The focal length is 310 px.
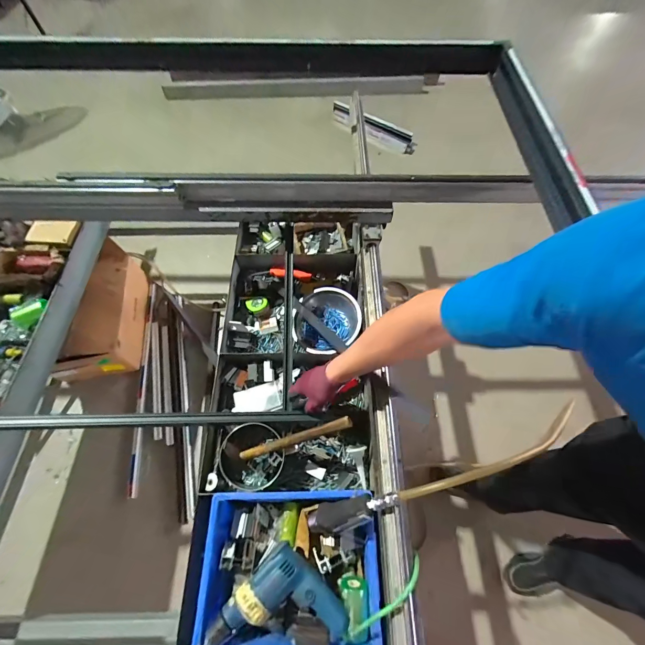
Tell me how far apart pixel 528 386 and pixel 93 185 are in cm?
164.8

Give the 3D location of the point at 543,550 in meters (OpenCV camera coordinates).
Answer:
(0.759, 0.784, 1.049)

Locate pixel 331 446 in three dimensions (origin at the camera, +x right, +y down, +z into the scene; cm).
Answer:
(2.2, 32.1, 79.2)

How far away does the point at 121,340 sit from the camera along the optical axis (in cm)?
127.6

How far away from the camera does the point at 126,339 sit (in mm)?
1287

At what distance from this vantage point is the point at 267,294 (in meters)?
0.989

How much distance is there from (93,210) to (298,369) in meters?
0.701

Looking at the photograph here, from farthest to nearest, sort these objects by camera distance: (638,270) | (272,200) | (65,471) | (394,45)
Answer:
(65,471), (394,45), (272,200), (638,270)

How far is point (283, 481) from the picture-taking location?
75.7 cm

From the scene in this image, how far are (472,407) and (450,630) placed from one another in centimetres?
76.2

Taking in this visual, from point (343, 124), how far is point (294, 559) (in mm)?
2520

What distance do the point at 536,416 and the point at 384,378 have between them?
3.343 ft

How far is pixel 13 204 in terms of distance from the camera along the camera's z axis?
780mm

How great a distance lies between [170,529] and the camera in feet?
3.819

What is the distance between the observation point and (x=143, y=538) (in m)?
1.109

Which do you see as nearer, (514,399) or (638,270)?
(638,270)

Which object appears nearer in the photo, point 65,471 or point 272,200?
point 272,200

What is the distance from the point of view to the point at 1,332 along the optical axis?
921 millimetres

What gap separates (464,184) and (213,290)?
1252mm

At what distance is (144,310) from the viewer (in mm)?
1400

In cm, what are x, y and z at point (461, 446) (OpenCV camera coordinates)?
(56.8, 50.8, 125.2)

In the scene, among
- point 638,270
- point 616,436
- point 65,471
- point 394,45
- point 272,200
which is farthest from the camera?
point 65,471
